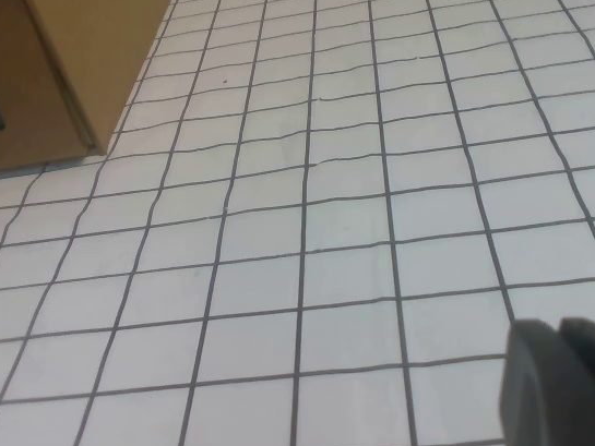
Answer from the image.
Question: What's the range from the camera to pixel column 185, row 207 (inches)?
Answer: 15.6

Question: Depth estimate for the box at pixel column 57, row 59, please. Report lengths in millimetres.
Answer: 414

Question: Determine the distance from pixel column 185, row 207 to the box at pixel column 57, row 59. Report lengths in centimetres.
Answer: 12.4

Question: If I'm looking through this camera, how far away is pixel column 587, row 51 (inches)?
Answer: 17.4

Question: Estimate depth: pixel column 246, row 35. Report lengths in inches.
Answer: 22.4

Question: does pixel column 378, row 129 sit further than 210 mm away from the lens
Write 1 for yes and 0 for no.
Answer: 1

